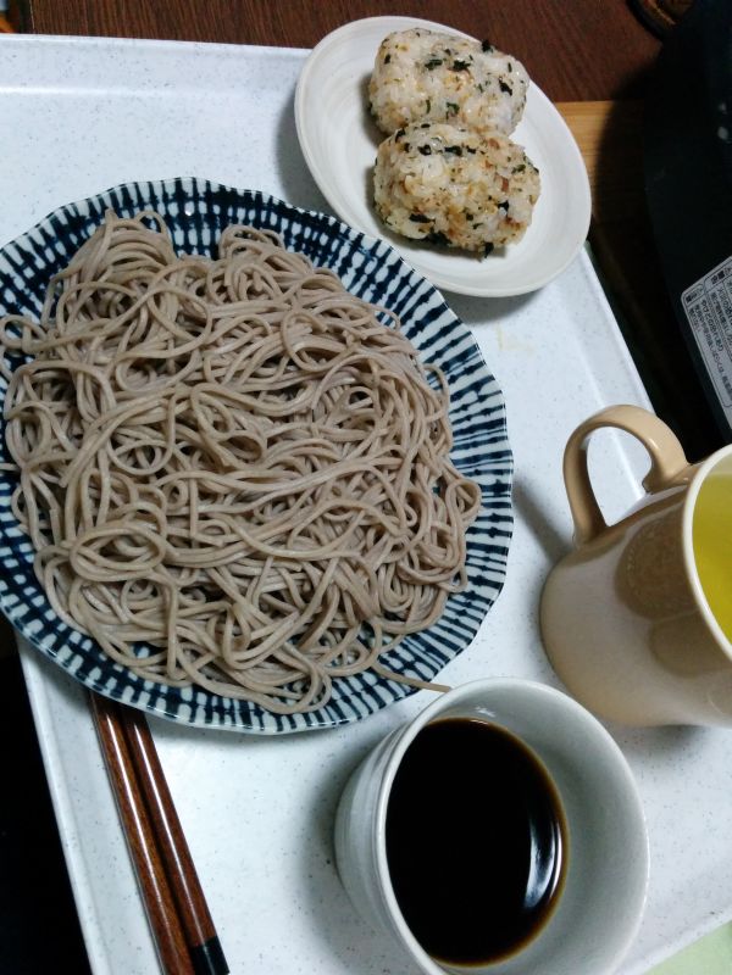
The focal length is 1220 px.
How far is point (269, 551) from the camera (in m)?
0.427
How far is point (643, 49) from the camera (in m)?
0.628
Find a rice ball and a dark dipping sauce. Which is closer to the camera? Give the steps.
Rice ball: pixel (455, 187), depth ≈ 49.6 cm
Dark dipping sauce: pixel (475, 842), depth ≈ 40.5 cm
Depths: 40.5 < 49.6
Closer: dark dipping sauce
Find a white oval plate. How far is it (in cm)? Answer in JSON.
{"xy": [359, 141], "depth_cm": 53.0}
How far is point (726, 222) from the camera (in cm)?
48.2
